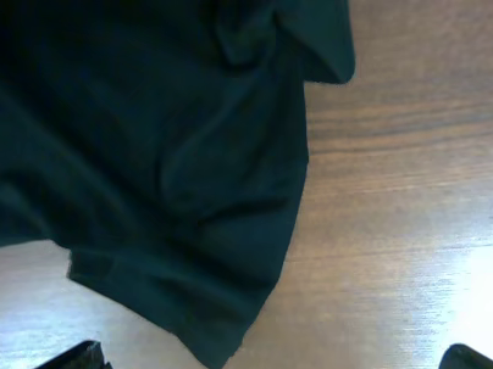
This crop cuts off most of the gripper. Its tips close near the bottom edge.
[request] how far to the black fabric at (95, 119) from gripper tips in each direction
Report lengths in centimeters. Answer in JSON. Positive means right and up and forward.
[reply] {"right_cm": -12.9, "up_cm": 1.7, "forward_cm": 21.6}
